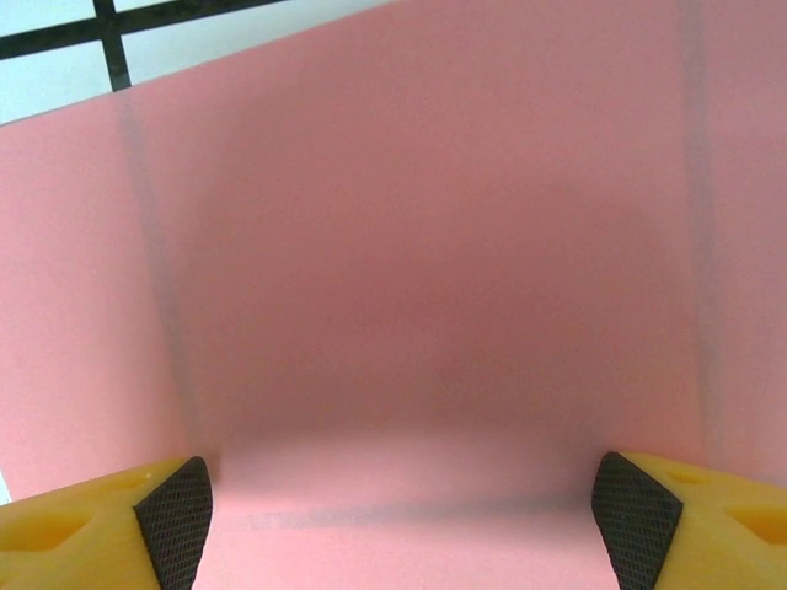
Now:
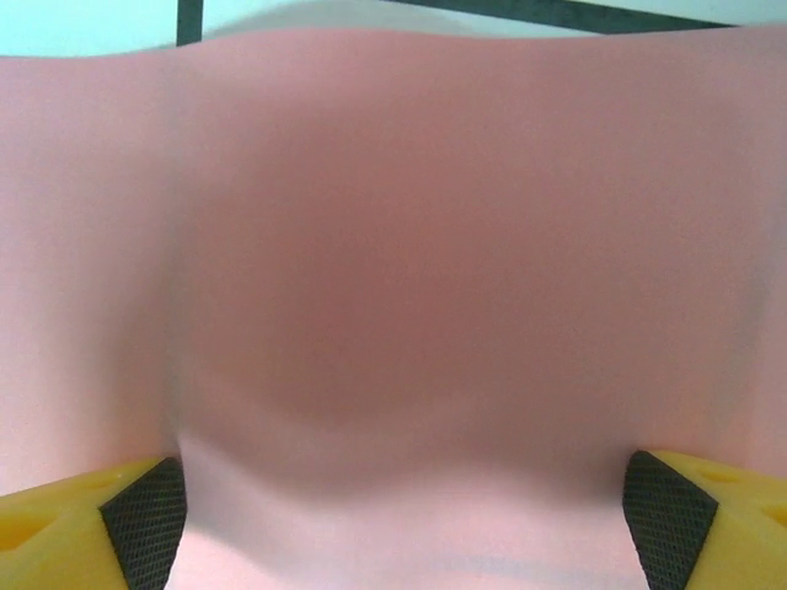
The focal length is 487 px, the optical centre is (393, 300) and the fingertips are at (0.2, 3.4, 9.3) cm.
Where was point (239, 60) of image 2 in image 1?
[177, 95]
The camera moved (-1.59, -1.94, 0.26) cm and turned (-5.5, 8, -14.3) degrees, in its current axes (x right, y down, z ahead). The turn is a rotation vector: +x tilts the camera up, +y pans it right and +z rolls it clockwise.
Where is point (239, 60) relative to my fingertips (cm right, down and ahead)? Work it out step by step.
In image 1: (177, 95)
Lens distortion: small
Corrected for the turn = (177, 95) rotated by (5.5, -8, 14.3) degrees = (149, -43)
Parallax in y = -43 − 60 = -103 px
Pixels from centre = -43 − 300 = -343 px
Depth = (focal length × move down − pixels from centre × move ahead) / parallax = (487 × (-1.94) − (-343) × 0.26) / (-103) = (-944.78 − (-89.18)) / (-103) = -855.6 / (-103) = 8.3 cm
Right of the camera = (x − centre x) × depth / focal length = (239 − 393) × 8.3 / 487 = -2.6 cm
Down from the camera = (y − centre y) × depth / focal length = (60 − 300) × 8.3 / 487 = -4.1 cm
Offset = (right, down, depth) − fingertips = (-2.6, -4.1, 8.3) − (0.2, 3.4, 9.3) = (-2.8, -7.5, -1.0) cm
Would closing now pinch that exact spot? no
